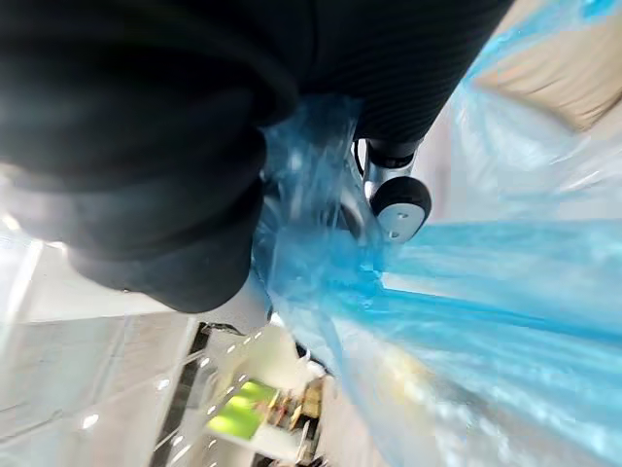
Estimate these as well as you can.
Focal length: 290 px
Give an estimate of the distance between point (125, 243) and point (397, 125).
[A] 135 millimetres [B] 71 millimetres [C] 37 millimetres
-> B
Give an estimate of the distance between point (373, 149) and point (333, 334).
[A] 82 millimetres [B] 37 millimetres [C] 25 millimetres [D] 55 millimetres
-> A
Give an estimate of the distance between point (314, 133) and point (339, 108).
[A] 10 millimetres [B] 22 millimetres
-> A
Please tell me the depth of point (314, 133) as seen from the camera.
[A] 285 millimetres [B] 544 millimetres [C] 150 millimetres [D] 78 millimetres
-> D
Camera-to-point (125, 243) range?
[A] 29 millimetres [B] 15 millimetres [C] 56 millimetres
-> C
How far from the camera would you say point (339, 108) is?
[A] 71 millimetres [B] 33 millimetres [C] 7 millimetres [D] 16 millimetres
-> A
Is point (333, 334) out past 80 millimetres from the camera?
[A] No [B] Yes
-> B
What's the distance from my viewpoint to point (389, 90)?
[A] 64 millimetres [B] 38 millimetres
-> A
